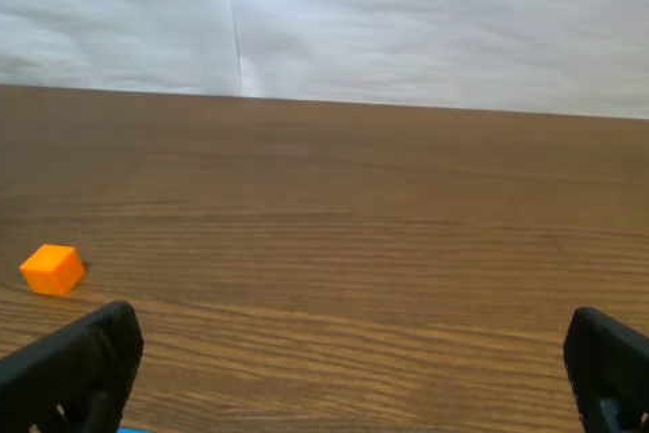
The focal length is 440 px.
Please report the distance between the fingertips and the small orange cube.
12.2 inches
